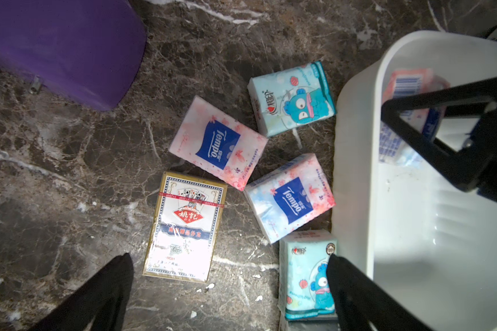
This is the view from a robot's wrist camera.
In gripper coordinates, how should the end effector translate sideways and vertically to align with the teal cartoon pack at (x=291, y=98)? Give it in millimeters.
Move the gripper 52mm to the right and 54mm up.
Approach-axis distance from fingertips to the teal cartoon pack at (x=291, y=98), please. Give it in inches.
The teal cartoon pack at (x=291, y=98) is 4.6in ahead.
